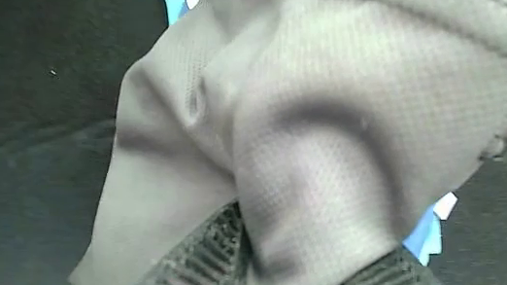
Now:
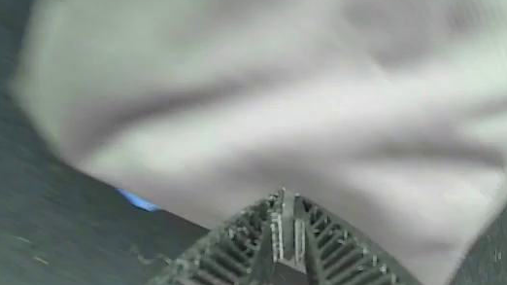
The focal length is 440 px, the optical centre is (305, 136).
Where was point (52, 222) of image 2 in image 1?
out of view
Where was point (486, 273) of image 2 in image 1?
out of view
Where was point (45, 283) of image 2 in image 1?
out of view
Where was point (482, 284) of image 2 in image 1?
out of view
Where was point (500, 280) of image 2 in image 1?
out of view
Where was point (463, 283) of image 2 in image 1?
out of view
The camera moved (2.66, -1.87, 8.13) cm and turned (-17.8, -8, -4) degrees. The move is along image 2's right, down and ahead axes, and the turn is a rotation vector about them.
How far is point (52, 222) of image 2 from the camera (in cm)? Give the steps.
In image 1: out of view, so can't triangulate
Depth by eye ≈ 20.5 cm
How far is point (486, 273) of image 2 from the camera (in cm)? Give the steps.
In image 1: out of view, so can't triangulate
Depth by eye ≈ 22.5 cm
